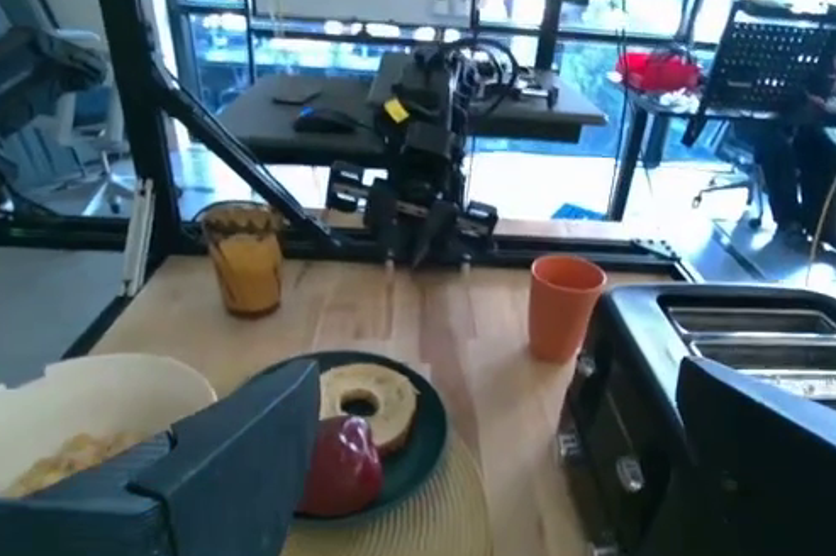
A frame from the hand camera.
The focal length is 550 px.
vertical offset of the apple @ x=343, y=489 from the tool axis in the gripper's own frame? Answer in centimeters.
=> The gripper's vertical error to the apple @ x=343, y=489, expressed in its own frame, is 21.1 cm down.
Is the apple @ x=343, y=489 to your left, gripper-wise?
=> Yes
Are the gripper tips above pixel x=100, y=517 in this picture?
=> Yes.
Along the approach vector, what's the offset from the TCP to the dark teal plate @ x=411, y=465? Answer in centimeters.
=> Only counting the approach direction, the dark teal plate @ x=411, y=465 is forward of the fingertip plane by 28.9 cm.
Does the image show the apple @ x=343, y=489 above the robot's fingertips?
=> No.
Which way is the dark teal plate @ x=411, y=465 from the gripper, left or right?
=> To reach the dark teal plate @ x=411, y=465, the hand has to go left.
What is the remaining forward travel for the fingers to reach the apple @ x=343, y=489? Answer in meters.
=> The apple @ x=343, y=489 lies ahead of the gripper tips, along the gripper axis, by 0.217 m.
